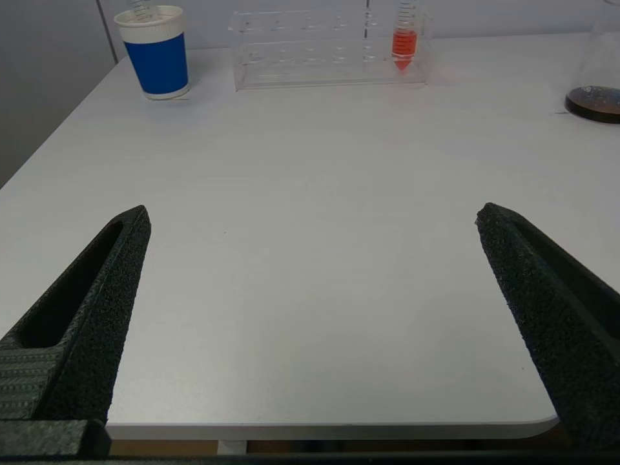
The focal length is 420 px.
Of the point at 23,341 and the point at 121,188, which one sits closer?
the point at 23,341

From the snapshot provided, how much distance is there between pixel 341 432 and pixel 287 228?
0.506ft

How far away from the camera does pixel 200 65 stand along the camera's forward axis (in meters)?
0.60

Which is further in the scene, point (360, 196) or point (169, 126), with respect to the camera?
point (169, 126)

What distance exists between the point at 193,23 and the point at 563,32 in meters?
0.57

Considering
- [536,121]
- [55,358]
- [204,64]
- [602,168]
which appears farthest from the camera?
[204,64]

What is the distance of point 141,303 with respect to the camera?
0.27 meters

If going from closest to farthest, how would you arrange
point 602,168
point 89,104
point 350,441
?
1. point 350,441
2. point 602,168
3. point 89,104

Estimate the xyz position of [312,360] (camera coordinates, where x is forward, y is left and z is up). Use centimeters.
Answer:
(23.5, -0.1, -7.2)

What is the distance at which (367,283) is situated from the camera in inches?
10.92

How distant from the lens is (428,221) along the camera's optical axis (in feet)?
1.06

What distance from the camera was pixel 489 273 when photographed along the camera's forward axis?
0.28 metres

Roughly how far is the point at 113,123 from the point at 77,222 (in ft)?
0.60

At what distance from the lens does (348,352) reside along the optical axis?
0.783 feet

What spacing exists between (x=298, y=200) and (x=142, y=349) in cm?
16.7

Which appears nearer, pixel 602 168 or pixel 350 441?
pixel 350 441

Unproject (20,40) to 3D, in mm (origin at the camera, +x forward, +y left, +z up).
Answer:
(665, 488, 324)

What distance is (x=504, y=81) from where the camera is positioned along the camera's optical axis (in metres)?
0.52

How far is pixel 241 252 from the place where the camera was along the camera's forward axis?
0.987 ft

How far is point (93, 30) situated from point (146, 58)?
27.4cm

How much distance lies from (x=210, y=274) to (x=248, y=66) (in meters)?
0.33

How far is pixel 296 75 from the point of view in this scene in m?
0.53

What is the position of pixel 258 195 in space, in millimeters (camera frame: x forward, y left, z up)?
(352, 44, 32)
